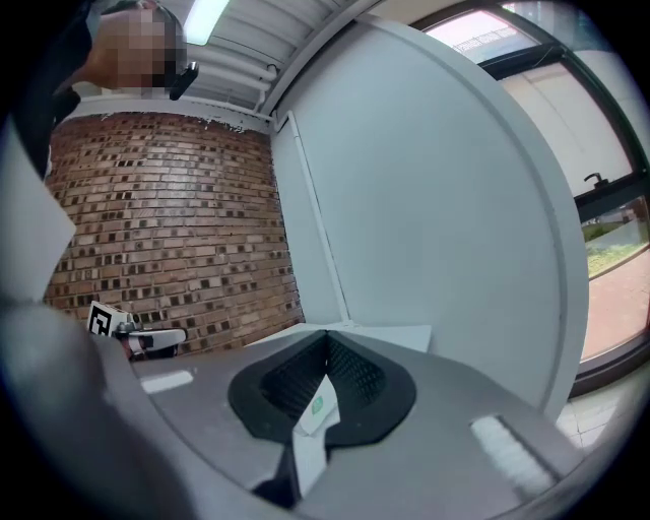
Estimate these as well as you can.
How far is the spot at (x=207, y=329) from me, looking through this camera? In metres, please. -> Along the camera's viewing axis, the spot at (x=207, y=329) is 0.628 metres out.
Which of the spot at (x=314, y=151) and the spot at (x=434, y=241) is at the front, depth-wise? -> Looking at the spot at (x=314, y=151) and the spot at (x=434, y=241), the camera sits closer to the spot at (x=434, y=241).
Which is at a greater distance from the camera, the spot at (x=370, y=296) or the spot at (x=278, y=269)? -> For the spot at (x=370, y=296) versus the spot at (x=278, y=269), the deeper object is the spot at (x=278, y=269).
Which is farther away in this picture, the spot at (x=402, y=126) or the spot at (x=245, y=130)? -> Between the spot at (x=402, y=126) and the spot at (x=245, y=130), the one lying at greater depth is the spot at (x=245, y=130).
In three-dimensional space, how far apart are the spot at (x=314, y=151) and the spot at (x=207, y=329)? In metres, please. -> The estimated distance from the spot at (x=207, y=329) to the spot at (x=314, y=151) is 1.171 metres.
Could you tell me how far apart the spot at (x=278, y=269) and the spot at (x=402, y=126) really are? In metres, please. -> The actual distance between the spot at (x=278, y=269) and the spot at (x=402, y=126) is close to 1.031 metres.
